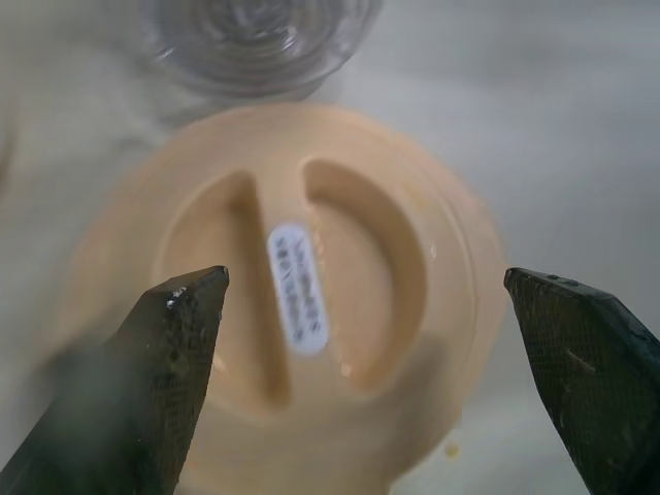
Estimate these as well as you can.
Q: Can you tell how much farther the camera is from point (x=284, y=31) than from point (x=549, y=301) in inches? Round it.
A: Roughly 4 inches
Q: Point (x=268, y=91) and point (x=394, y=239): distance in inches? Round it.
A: Roughly 3 inches
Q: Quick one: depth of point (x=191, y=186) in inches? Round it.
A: Roughly 5 inches
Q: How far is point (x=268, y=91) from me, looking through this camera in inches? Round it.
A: Roughly 7 inches
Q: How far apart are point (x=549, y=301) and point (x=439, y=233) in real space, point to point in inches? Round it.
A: Roughly 2 inches
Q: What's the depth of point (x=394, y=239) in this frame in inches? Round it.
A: Roughly 5 inches
